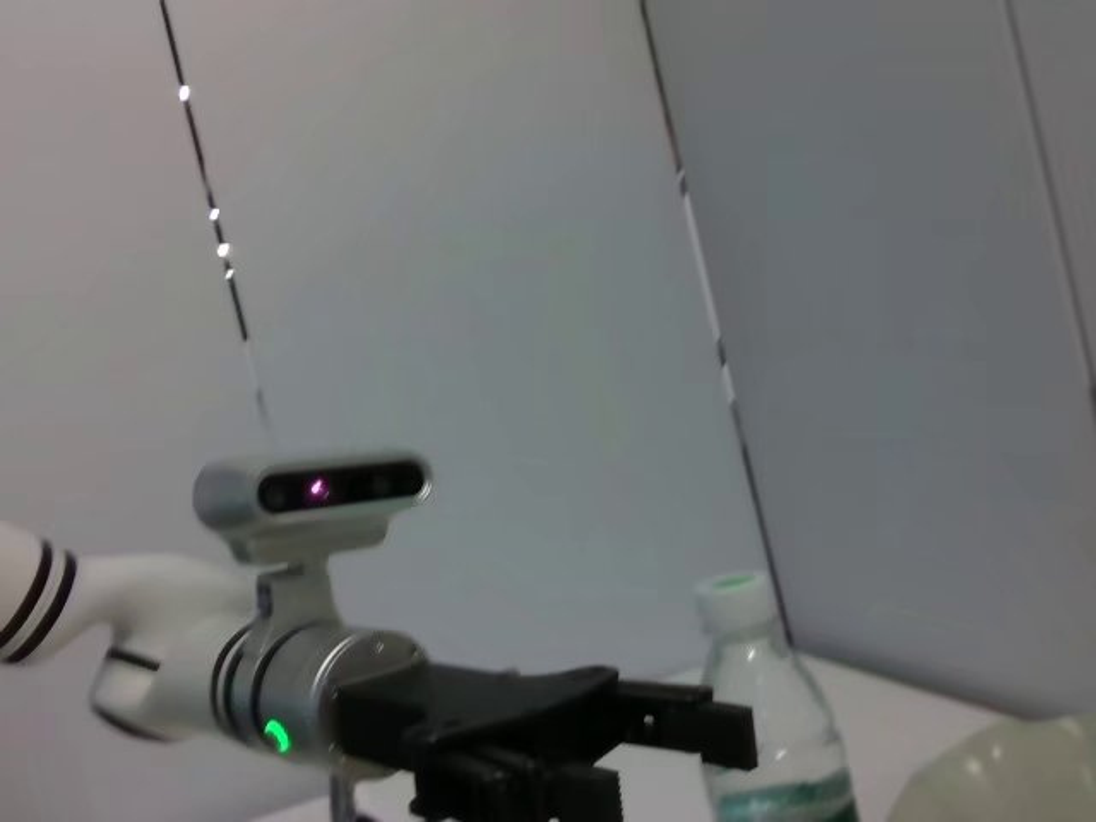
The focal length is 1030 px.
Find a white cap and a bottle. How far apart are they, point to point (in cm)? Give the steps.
White cap: pixel (732, 600), depth ≈ 41.7 cm
Bottle: pixel (800, 783), depth ≈ 41.1 cm
Offset across the image ≈ 7.5 cm
Depth offset = 41.7 − 41.1 = 0.6 cm
Distance = √(offset across the image² + depth offset²) = √(7.5² + 0.6²) = 7.5 cm
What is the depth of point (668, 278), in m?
0.925
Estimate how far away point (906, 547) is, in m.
0.757
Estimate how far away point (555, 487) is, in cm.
88.8
